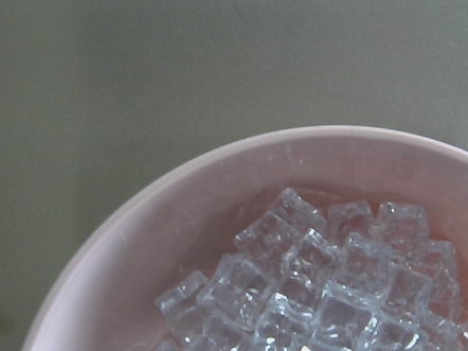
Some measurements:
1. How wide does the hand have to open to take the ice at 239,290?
Around 0.024 metres.
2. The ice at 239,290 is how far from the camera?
Around 0.206 metres.
